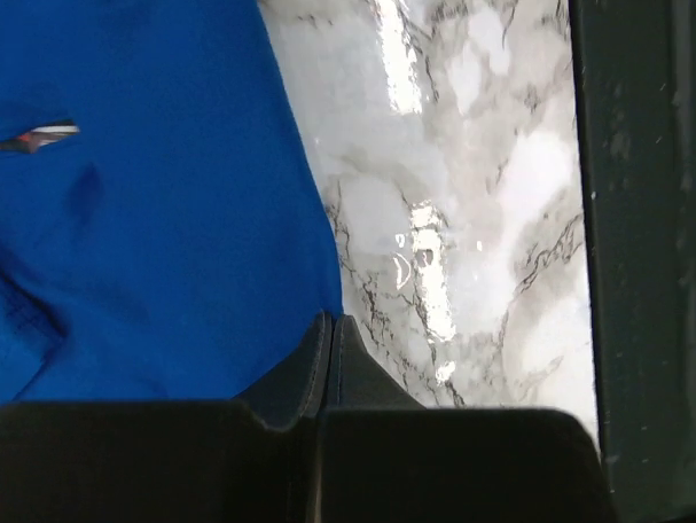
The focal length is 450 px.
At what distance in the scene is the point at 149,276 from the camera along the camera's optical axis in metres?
0.182

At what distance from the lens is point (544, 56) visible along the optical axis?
0.187m

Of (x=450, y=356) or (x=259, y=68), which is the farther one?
(x=450, y=356)

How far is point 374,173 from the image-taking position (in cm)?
18.7

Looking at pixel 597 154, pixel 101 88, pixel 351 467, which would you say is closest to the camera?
pixel 351 467

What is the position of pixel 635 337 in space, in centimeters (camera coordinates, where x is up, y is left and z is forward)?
(-3.6, -13.7, 20.9)

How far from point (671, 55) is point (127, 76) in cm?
22.5

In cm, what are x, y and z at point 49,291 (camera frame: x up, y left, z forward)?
(-1.2, 12.0, 18.1)

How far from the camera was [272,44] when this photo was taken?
0.177 m

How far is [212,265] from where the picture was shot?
185 millimetres

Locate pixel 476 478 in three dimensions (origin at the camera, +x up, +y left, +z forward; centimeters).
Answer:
(-1.5, -0.9, 2.9)

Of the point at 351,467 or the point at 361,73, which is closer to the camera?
the point at 351,467

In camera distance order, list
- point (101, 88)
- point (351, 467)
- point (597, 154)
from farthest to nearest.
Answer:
point (597, 154) → point (101, 88) → point (351, 467)

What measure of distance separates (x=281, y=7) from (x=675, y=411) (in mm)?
259

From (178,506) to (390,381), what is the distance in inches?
2.54

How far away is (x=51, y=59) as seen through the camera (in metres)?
0.167

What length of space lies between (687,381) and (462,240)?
13.6 centimetres

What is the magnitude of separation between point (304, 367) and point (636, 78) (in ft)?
0.638

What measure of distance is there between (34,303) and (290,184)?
4.50 inches

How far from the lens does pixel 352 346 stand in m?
0.111

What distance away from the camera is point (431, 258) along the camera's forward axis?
19.5cm

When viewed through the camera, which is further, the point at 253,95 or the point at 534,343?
the point at 534,343

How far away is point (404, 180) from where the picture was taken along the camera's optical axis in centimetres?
18.9
